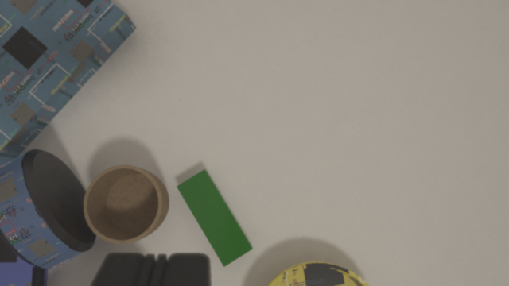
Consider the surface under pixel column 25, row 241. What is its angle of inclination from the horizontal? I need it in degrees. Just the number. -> 30
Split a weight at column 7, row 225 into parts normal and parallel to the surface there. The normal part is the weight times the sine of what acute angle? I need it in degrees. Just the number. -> 80
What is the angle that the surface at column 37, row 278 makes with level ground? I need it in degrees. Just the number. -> 90
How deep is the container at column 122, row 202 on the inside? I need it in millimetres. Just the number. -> 36
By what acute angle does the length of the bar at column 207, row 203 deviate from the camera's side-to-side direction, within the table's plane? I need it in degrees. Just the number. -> 58
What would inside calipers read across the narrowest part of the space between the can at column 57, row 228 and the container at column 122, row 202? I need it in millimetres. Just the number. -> 5
